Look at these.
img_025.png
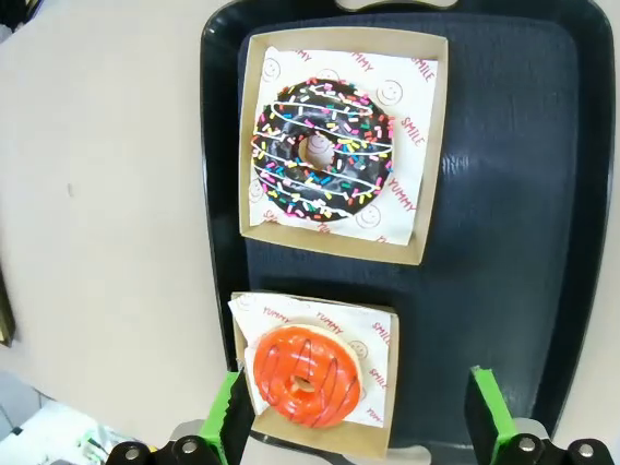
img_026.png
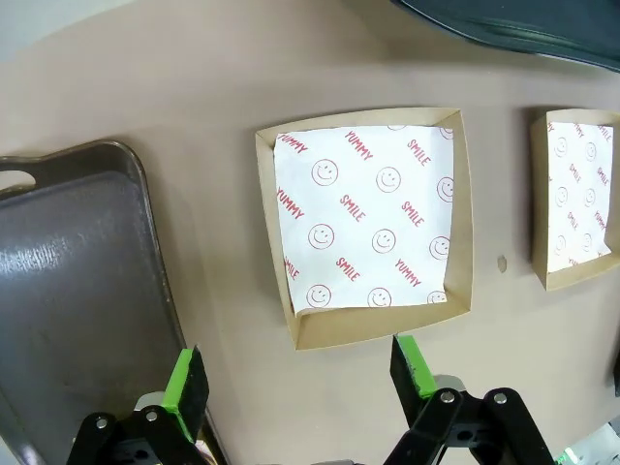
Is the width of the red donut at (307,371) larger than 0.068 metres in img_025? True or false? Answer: True.
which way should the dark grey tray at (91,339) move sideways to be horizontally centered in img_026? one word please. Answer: right
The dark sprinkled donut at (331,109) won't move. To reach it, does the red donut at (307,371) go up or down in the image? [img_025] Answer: up
